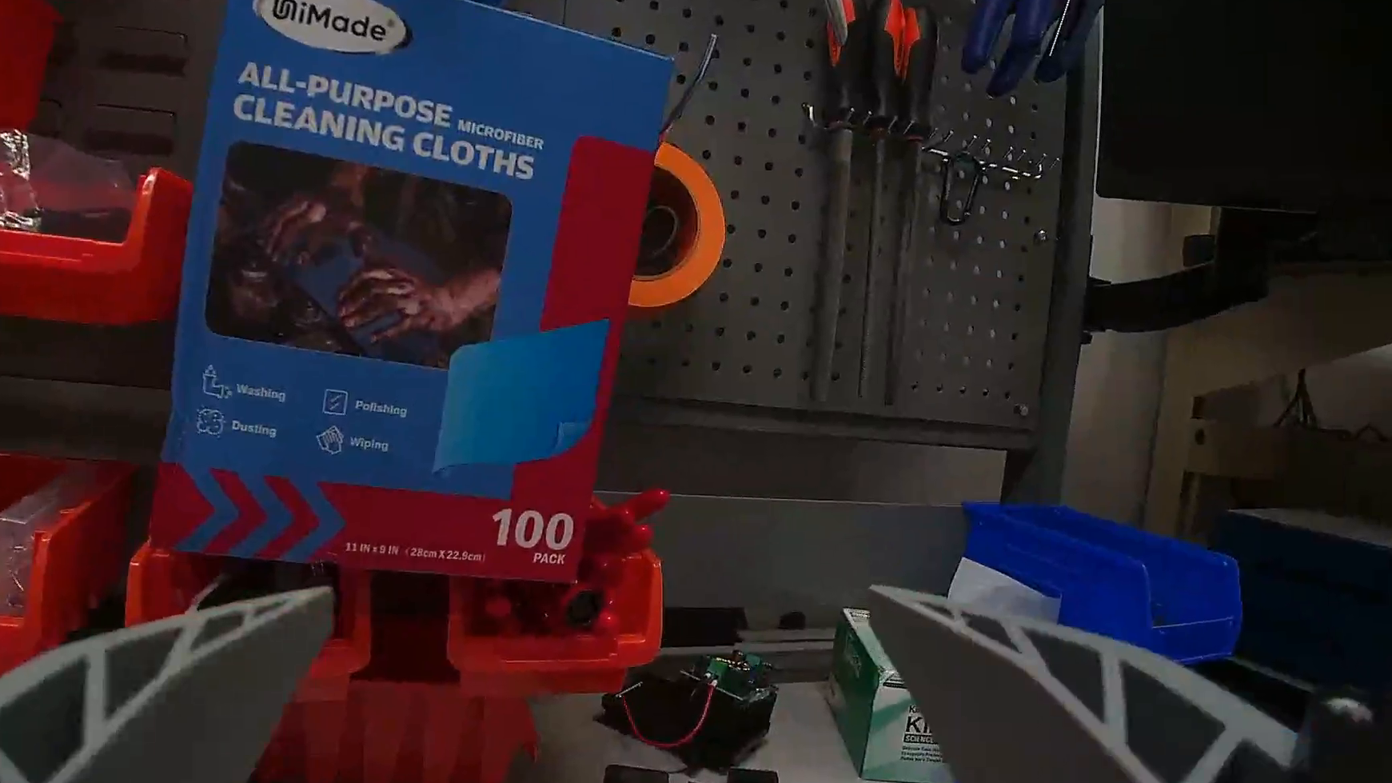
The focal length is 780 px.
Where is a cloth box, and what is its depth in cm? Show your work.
Location: (400, 267)
Endpoints: (187, 243), (621, 325)
Size in the image = sqrt((621 - 187)^2 + (325 - 243)^2) = 442 px
Real size ≈ 17.6 cm
Depth = focal length * real size / size in the image = 780 * 17.6 / 442 = 31.1 cm
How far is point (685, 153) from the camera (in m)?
0.56
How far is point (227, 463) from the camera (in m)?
0.30
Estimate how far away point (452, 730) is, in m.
0.41
